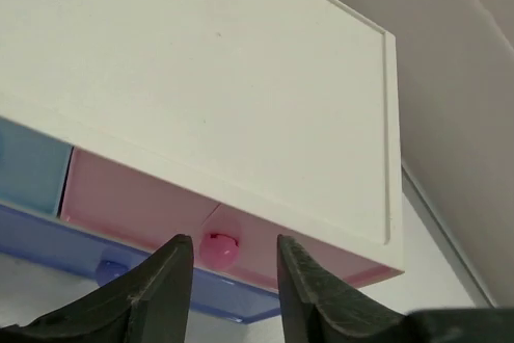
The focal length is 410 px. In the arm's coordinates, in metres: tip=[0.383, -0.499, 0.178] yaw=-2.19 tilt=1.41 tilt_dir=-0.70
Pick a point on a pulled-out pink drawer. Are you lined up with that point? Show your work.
Pulled-out pink drawer: at (112, 200)
Spot straight below the gripper: (230, 245)
Offset right in the picture ~ -0.041 m
Offset up in the picture ~ 0.025 m
Picture right, in the arm's axes = (cos(yaw), sin(yaw)) = (cos(-2.19), sin(-2.19)) = (-0.580, -0.814)
Picture up, in the arm's axes = (-sin(yaw), cos(yaw)) = (0.814, -0.580)
Move = offset right * picture right + offset up * picture up = -0.041 * (-0.580, -0.814) + 0.025 * (0.814, -0.580) = (0.044, 0.019) m
New position = tip + move = (0.383, -0.499) + (0.044, 0.019) = (0.427, -0.480) m
Distance to move = sqrt(0.044**2 + 0.019**2) = 0.048 m
Lined up (within 0.02 m)? 0.048 >= 0.02, so no
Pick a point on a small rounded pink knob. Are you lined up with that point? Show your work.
Small rounded pink knob: at (218, 249)
Spot straight below the gripper: (230, 245)
Offset right in the picture ~ 0.010 m (measured in the arm's xy plane; from this camera angle, the point appears left of the landing spot)
Offset up in the picture ~ 0.013 m
Picture right, in the arm's axes = (cos(yaw), sin(yaw)) = (cos(-2.19), sin(-2.19)) = (-0.580, -0.814)
Picture up, in the arm's axes = (-sin(yaw), cos(yaw)) = (0.814, -0.580)
Move = offset right * picture right + offset up * picture up = 0.010 * (-0.580, -0.814) + 0.013 * (0.814, -0.580) = (0.005, -0.016) m
New position = tip + move = (0.383, -0.499) + (0.005, -0.016) = (0.388, -0.515) m
Distance to move = sqrt(0.005**2 + (-0.016)**2) = 0.017 m
Lined up (within 0.02 m)? 0.017 < 0.02, so yes
